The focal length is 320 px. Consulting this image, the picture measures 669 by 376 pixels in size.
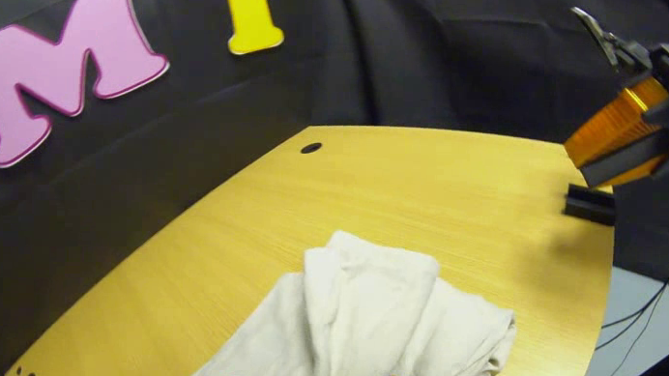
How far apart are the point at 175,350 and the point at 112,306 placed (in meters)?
0.213

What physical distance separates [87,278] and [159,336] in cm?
27.1

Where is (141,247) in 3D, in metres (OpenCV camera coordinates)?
(-0.392, 0.123, 0.531)

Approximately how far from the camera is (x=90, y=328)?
0.347 metres

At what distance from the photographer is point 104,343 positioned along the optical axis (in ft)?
1.025

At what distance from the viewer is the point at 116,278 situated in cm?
45.7

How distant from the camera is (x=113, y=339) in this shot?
31.9 centimetres

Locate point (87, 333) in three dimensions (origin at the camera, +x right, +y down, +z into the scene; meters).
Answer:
(-0.413, 0.252, 0.335)

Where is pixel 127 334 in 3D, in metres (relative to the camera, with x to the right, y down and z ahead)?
(-0.301, 0.227, 0.324)

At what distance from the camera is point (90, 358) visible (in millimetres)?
288

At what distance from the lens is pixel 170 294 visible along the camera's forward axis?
390 millimetres

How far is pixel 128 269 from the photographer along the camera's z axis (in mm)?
476

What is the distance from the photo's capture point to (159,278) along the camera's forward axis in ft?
1.418

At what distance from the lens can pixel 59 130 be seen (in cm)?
35.2

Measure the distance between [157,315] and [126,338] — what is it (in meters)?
0.067

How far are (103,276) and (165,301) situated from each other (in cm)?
20.9
